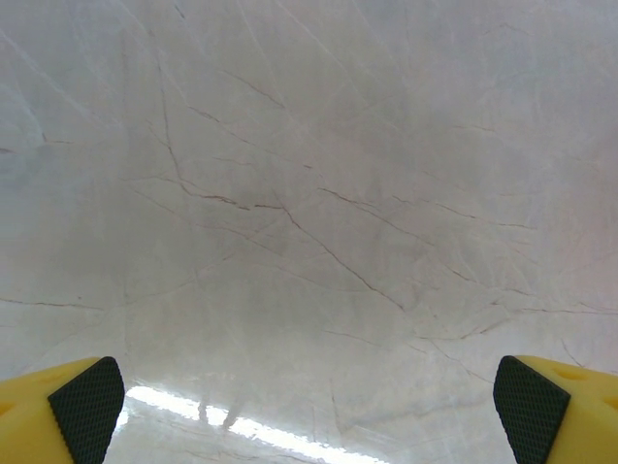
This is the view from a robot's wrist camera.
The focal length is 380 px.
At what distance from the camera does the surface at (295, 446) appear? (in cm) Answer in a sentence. The camera is 14.0 cm from the surface at (295, 446).
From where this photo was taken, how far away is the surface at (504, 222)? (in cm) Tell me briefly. 15.1 cm or so.
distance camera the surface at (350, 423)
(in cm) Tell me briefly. Somewhere near 14.3 cm.
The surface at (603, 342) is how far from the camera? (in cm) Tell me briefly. About 16.0 cm.
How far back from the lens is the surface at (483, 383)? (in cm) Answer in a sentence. The surface at (483, 383) sits about 15.2 cm away.
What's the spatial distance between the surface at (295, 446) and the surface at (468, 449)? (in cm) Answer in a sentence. My estimate is 7.0 cm.
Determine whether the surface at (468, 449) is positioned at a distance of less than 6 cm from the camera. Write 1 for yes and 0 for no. 0
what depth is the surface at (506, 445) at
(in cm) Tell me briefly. 15.4 cm, roughly.
